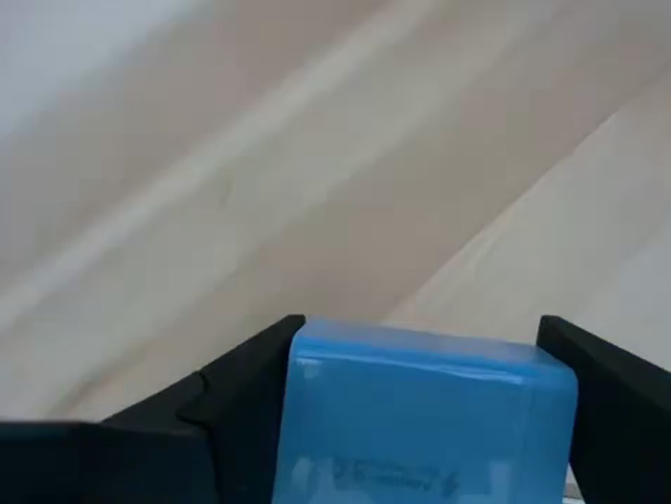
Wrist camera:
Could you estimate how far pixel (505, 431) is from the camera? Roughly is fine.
7 cm from the camera.

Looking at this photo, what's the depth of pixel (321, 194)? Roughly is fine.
17 cm from the camera.

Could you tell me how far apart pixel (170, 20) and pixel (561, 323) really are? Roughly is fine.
Somewhere around 18 cm.

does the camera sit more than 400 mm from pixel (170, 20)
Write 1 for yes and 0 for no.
0

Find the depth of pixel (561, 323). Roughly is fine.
About 10 cm from the camera.

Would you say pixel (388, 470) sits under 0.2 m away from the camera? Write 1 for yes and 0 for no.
1

